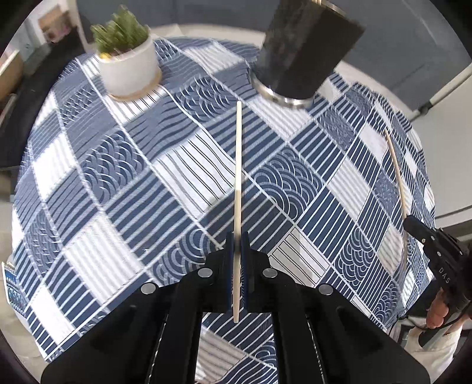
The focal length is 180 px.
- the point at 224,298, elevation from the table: 0.11 m.
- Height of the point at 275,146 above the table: 0.00 m.
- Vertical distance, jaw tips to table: 0.05 m.
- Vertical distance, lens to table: 0.18 m.
